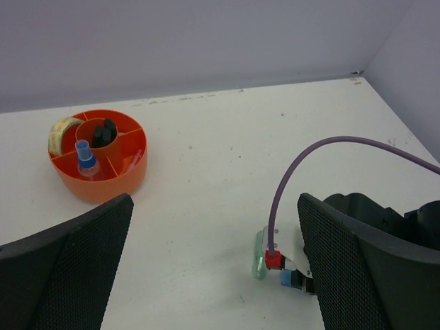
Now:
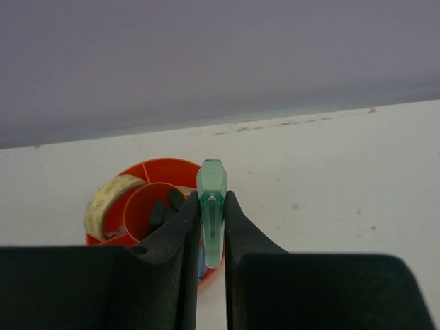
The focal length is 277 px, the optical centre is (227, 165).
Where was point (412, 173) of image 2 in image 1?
[264, 126]
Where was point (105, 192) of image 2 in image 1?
[62, 122]
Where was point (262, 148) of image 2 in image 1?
[167, 114]
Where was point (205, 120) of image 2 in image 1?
[125, 96]
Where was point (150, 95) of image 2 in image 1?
[82, 76]
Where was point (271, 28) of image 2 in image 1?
[166, 32]
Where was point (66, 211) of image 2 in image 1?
[19, 158]
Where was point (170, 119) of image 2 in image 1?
[97, 96]
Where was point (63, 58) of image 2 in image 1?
[14, 43]
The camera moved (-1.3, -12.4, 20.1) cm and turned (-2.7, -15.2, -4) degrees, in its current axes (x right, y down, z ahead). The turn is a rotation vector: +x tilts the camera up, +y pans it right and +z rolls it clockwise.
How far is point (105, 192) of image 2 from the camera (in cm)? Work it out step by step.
Same point in image 1: (62, 122)
Lens distortion: small
Corrected for the turn = (62, 122) rotated by (2.7, 15.2, 4) degrees = (152, 106)
Shift in y = 106 - 192 = -86 px
Pixels from centre = 106 - 165 = -59 px
Depth = (focal length · move down - pixels from centre · move ahead) / shift = (277 · (-12.4) - (-59) · 20.1) / (-86) = (-3434.8 - (-1185.9)) / (-86) = -2248.9 / (-86) = 26.2 cm
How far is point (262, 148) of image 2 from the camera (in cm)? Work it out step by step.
Same point in image 1: (167, 114)
Lens distortion: small
Corrected for the turn = (167, 114) rotated by (2.7, 15.2, 4) degrees = (245, 100)
Shift in y = 100 - 148 = -48 px
Pixels from centre = 100 - 165 = -65 px
Depth = (focal length · move down - pixels from centre · move ahead) / shift = (277 · (-12.4) - (-65) · 20.1) / (-48) = (-3434.8 - (-1306.5)) / (-48) = -2128.3 / (-48) = 44.3 cm
